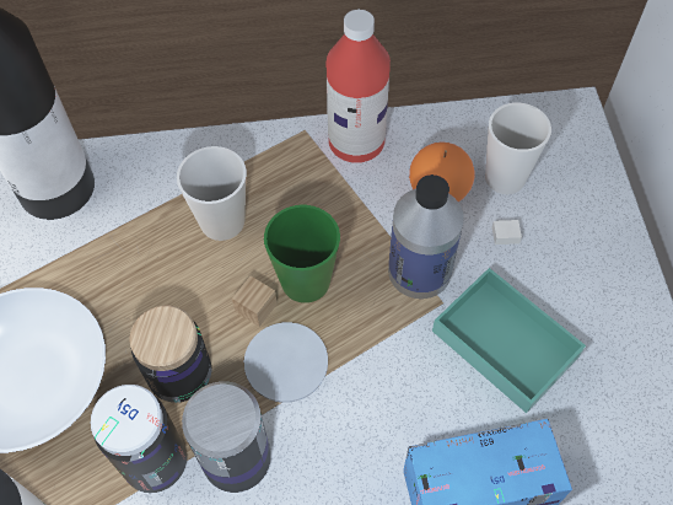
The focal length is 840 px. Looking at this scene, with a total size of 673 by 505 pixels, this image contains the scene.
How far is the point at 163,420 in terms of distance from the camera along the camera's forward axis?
2.334 ft

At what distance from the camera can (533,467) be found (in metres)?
0.725

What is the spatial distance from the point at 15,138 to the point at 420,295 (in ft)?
1.434

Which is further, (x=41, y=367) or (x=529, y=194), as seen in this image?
(x=529, y=194)

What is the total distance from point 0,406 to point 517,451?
0.499 m

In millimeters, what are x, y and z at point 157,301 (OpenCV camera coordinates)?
(-190, 52, 893)

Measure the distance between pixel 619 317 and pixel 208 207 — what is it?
439mm

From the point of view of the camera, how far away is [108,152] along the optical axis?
3.253ft

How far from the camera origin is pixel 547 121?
890 mm

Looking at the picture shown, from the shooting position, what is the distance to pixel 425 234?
2.593 ft

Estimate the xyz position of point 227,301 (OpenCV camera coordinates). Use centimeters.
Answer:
(-11.5, 5.2, 89.2)

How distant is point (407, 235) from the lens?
799 millimetres

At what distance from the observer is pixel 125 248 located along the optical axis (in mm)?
925

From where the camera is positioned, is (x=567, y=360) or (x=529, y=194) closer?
(x=567, y=360)

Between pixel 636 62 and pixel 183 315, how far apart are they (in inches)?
23.53

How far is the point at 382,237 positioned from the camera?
3.049 feet

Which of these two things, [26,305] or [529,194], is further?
[529,194]
